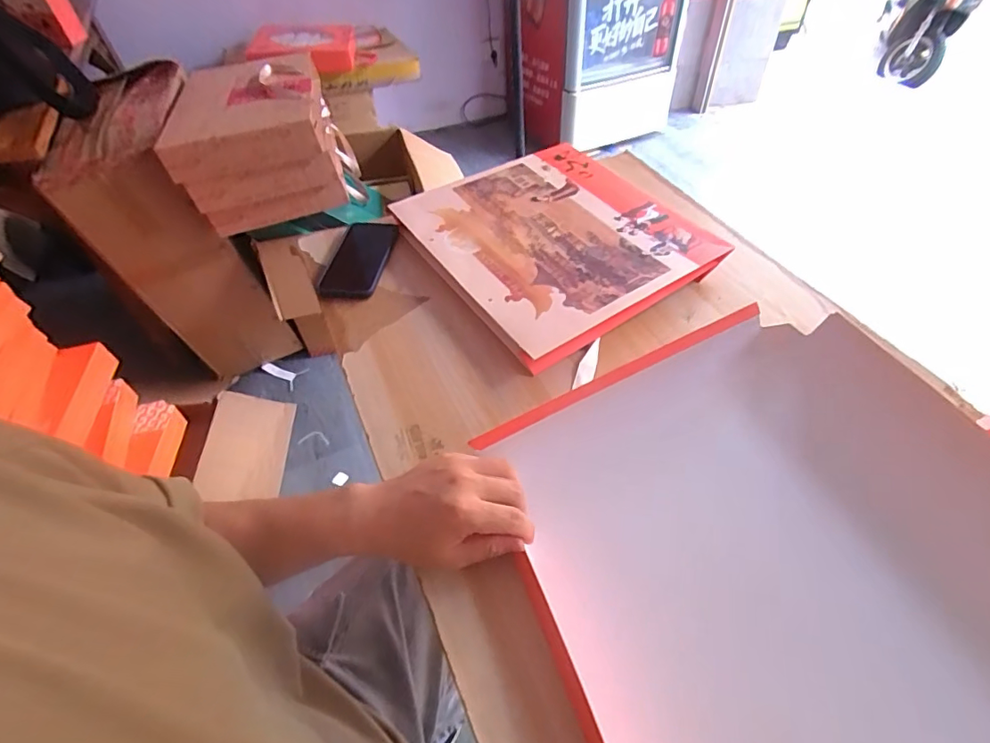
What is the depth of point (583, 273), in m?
0.757
